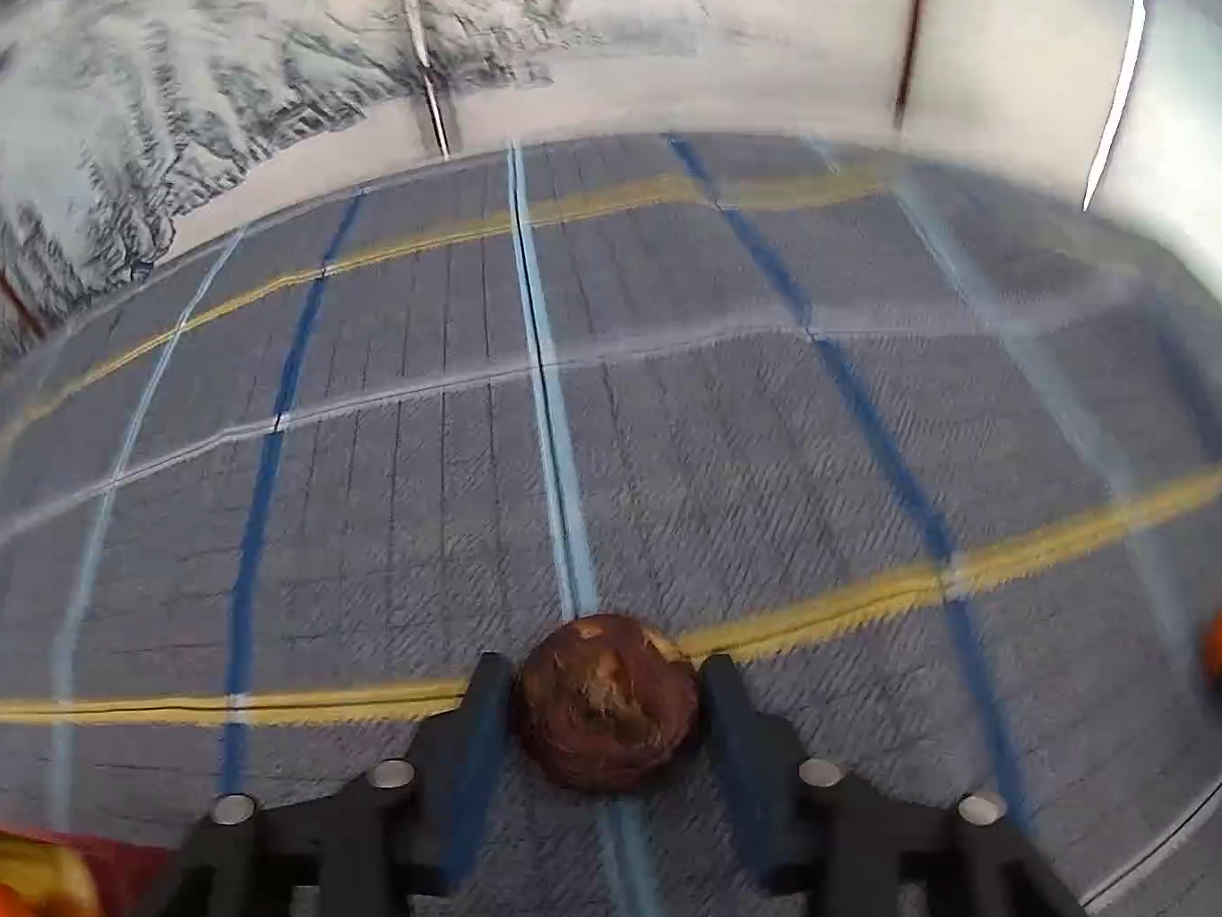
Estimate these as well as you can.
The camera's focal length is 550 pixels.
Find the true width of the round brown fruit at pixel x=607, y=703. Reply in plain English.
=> A grasp on the round brown fruit at pixel x=607, y=703 requires a jaw opening of about 3.8 cm.
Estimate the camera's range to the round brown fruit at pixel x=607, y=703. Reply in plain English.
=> Along the camera's viewing axis, the round brown fruit at pixel x=607, y=703 is 10.5 cm out.
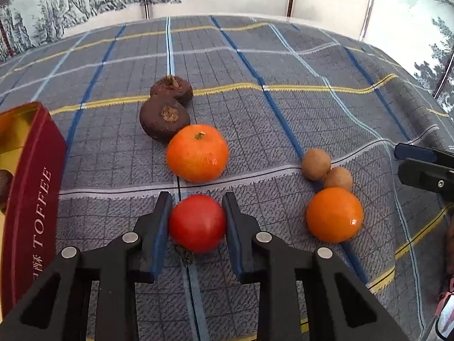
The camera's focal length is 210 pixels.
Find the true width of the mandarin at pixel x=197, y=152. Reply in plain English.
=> A grasp on the mandarin at pixel x=197, y=152 requires a jaw opening of about 3.9 cm.
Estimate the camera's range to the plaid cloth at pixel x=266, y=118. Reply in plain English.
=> Along the camera's viewing axis, the plaid cloth at pixel x=266, y=118 is 18.7 cm out.
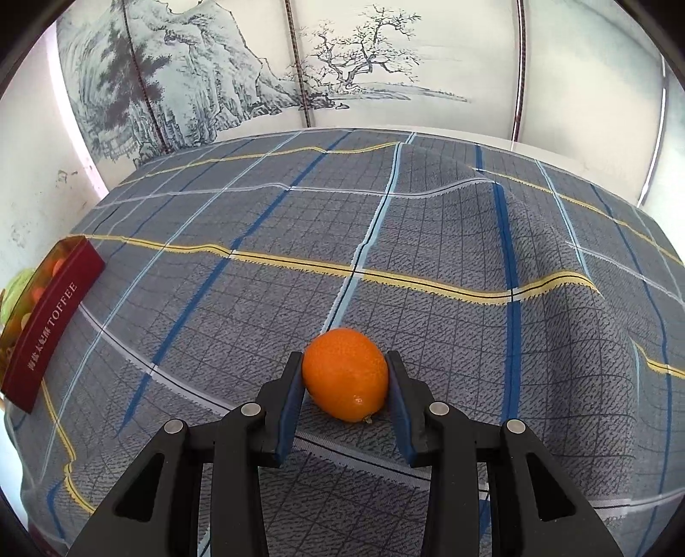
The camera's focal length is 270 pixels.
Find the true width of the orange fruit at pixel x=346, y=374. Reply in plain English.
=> A grasp on the orange fruit at pixel x=346, y=374 requires a jaw opening of about 3.5 cm.
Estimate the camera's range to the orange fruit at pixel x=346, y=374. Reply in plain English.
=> Along the camera's viewing axis, the orange fruit at pixel x=346, y=374 is 9.7 cm out.
